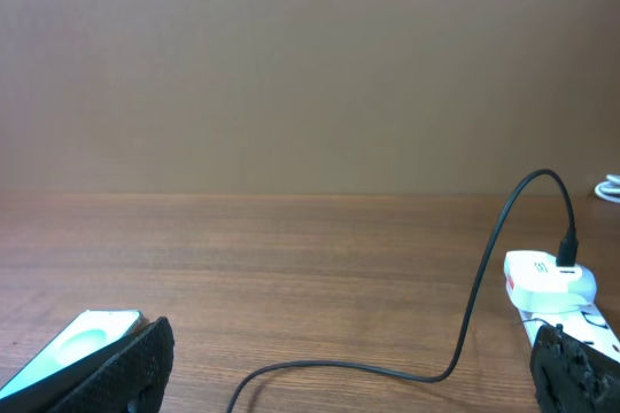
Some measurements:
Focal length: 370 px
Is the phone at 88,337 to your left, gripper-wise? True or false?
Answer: True.
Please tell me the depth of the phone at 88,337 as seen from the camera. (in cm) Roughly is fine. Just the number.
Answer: 35
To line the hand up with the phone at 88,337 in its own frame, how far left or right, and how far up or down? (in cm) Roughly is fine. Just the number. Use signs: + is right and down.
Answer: [-25, 19]
